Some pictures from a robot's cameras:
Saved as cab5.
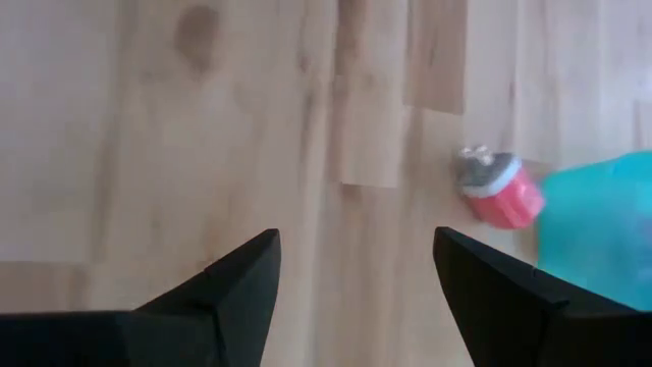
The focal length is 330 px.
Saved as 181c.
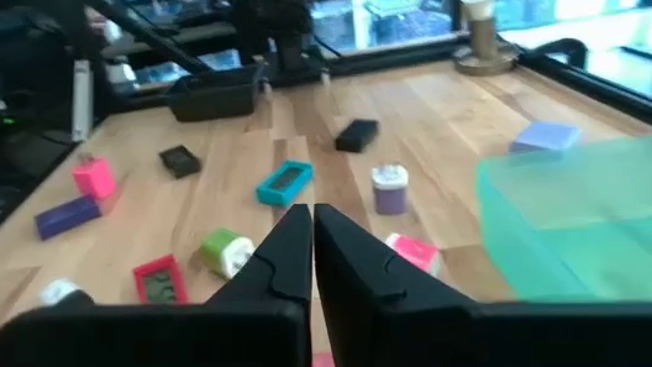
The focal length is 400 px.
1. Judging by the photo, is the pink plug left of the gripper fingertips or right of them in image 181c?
left
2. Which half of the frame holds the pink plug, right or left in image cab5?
right
